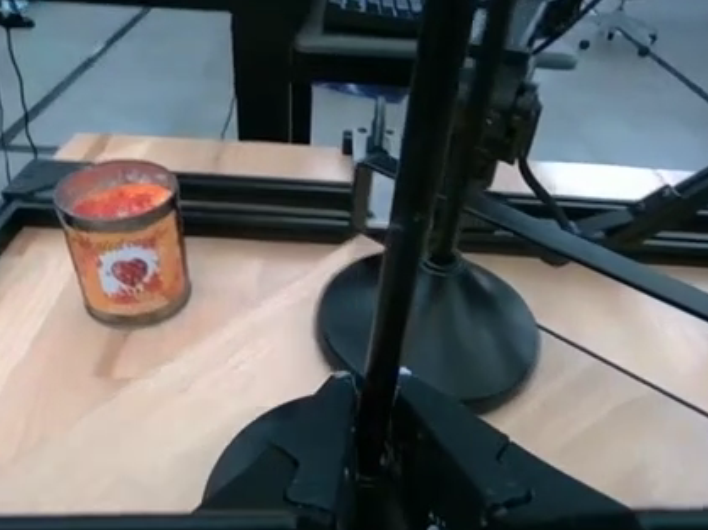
The breadth of the jar candle is about 2.7 inches.
The actual length of the jar candle is close to 4.5 inches.
